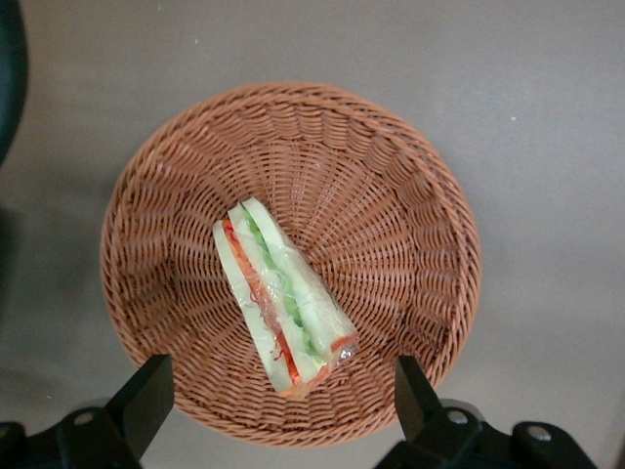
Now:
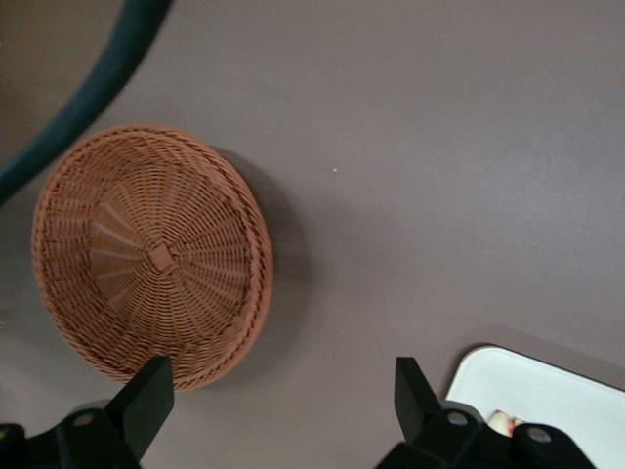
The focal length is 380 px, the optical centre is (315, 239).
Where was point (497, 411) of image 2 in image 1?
out of view
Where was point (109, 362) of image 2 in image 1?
[243, 422]
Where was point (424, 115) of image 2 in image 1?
out of view
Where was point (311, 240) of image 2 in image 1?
[486, 214]
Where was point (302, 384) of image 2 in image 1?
[482, 390]
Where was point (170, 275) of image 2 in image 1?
hidden
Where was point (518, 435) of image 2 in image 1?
on the gripper
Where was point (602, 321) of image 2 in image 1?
out of view
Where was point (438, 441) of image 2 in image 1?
on the gripper
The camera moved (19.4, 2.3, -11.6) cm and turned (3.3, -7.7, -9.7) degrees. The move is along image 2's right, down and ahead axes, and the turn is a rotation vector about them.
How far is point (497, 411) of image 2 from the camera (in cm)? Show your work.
Same point in image 1: out of view, so can't triangulate
Estimated depth: about 39.6 cm
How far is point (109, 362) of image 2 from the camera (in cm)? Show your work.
Same point in image 1: (243, 422)
Lens distortion: small
Without the rotation = (243, 422) rotated by (-3.3, 7.7, 9.7) degrees = (262, 435)
Parallax in x = 262 - 109 = 153 px
Pixels from centre = 262 - 315 = -53 px
Depth = (focal length * move right - pixels from centre * move ahead) / parallax = (380 * 19.4 - (-53) * (-11.6)) / 153 = (7372 - 614.8) / 153 = 6757.2 / 153 = 44.2 cm
